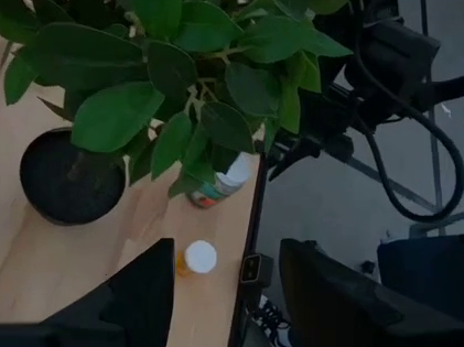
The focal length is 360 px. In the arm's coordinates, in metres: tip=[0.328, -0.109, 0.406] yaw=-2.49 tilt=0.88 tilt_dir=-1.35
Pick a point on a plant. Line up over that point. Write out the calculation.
Plant: at (164, 55)
Going straight down, the gripper lands at: (59, 331)
Error right in the picture ~ -0.022 m (measured in the arm's xy plane; from this camera angle, the point appears right of the landing spot)
Error up in the picture ~ 0.081 m
Picture right, in the arm's axes = (cos(yaw), sin(yaw)) = (cos(-2.49), sin(-2.49)) = (-0.795, -0.606)
Picture up, in the arm's axes = (-sin(yaw), cos(yaw)) = (0.606, -0.795)
Move = error right * picture right + error up * picture up = -0.022 * (-0.795, -0.606) + 0.081 * (0.606, -0.795) = (0.067, -0.051) m
Target = tip + move = (0.328, -0.109) + (0.067, -0.051) = (0.395, -0.160) m
Length of the move = sqrt(0.067**2 + (-0.051)**2) = 0.084 m
Already lined up (within 0.02 m)? 0.084 >= 0.02, so no
